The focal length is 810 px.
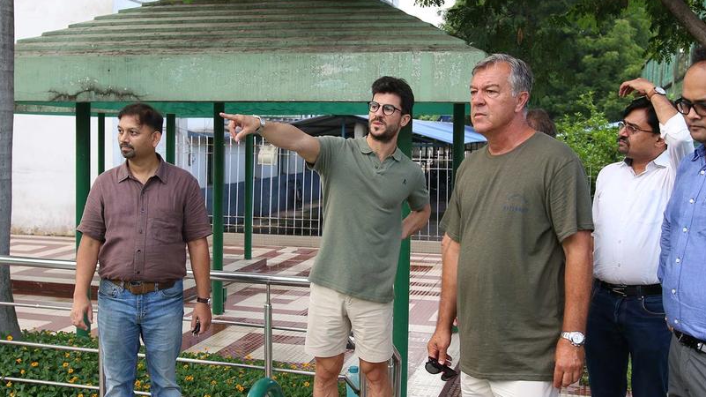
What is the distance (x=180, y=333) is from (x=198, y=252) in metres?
0.43

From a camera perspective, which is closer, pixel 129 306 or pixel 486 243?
pixel 486 243

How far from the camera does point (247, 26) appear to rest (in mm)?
5804

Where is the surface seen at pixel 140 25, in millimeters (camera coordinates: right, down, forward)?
(-1611, -1313, 6150)

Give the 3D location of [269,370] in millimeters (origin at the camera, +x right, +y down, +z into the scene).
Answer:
(-475, 978, 4559)

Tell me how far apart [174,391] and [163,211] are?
0.91 m

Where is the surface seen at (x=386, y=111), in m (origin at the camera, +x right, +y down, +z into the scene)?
(0.16, -0.40, 3.78)

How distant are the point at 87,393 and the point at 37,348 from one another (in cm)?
92

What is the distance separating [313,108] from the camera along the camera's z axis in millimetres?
9277

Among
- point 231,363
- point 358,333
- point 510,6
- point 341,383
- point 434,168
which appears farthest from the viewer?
point 434,168

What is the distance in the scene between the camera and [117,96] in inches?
210

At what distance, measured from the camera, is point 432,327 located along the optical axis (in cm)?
914

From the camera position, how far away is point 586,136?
15.3 meters

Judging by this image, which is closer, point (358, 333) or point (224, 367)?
point (358, 333)

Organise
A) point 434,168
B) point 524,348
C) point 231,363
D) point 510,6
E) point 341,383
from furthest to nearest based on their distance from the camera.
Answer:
point 434,168
point 510,6
point 341,383
point 231,363
point 524,348

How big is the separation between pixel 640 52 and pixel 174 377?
1064 inches

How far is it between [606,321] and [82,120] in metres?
5.50

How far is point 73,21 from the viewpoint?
1760cm

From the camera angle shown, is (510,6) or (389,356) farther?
(510,6)

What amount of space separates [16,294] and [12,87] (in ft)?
20.3

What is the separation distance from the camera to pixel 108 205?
155 inches

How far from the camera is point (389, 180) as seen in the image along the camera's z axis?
3.83 meters

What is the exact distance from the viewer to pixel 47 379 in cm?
518
